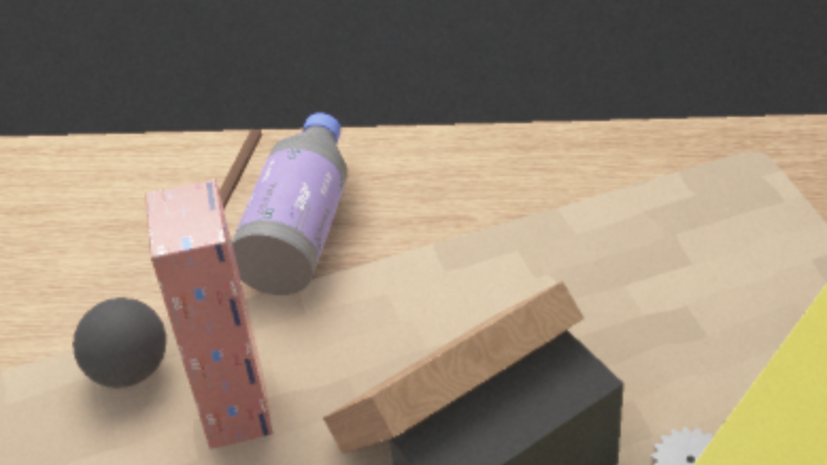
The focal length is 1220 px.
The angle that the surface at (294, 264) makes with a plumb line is 1°.
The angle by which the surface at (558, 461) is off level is 90°.
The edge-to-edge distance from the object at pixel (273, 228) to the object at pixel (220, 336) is 7 cm.
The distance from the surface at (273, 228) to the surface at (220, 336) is 14 cm.
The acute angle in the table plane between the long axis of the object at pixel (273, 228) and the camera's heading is 15°.
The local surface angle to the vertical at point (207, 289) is 0°.
